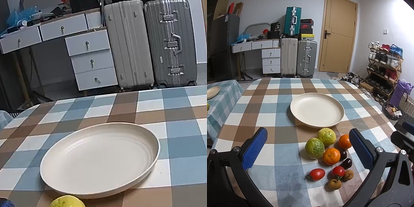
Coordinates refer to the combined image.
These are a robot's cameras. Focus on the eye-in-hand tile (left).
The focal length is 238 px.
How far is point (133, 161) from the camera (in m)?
0.395
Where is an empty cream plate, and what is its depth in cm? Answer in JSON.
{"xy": [99, 157], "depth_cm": 42.5}
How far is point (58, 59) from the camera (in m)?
2.503
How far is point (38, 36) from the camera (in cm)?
192.1
